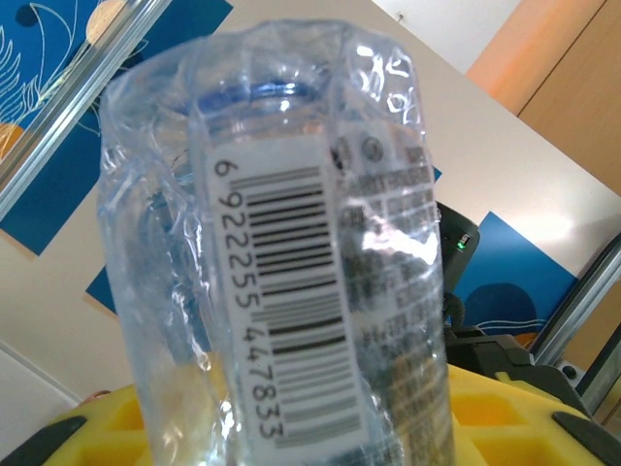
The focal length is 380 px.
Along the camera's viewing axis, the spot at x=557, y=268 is 76cm out.
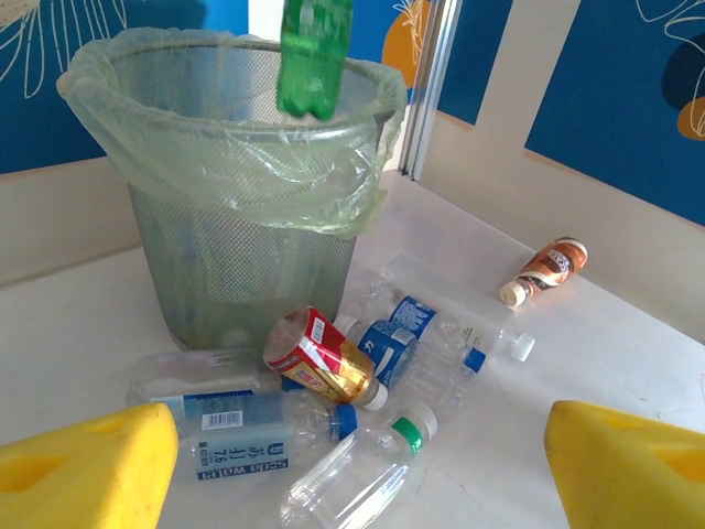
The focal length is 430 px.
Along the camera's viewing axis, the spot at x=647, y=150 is 64cm out.
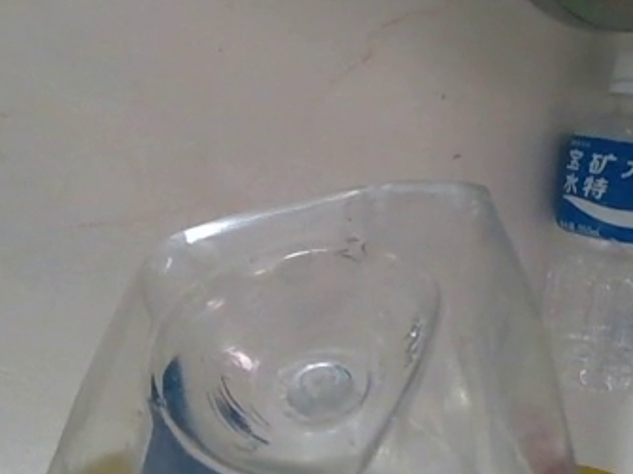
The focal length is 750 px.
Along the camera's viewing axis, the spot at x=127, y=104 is 27cm out.
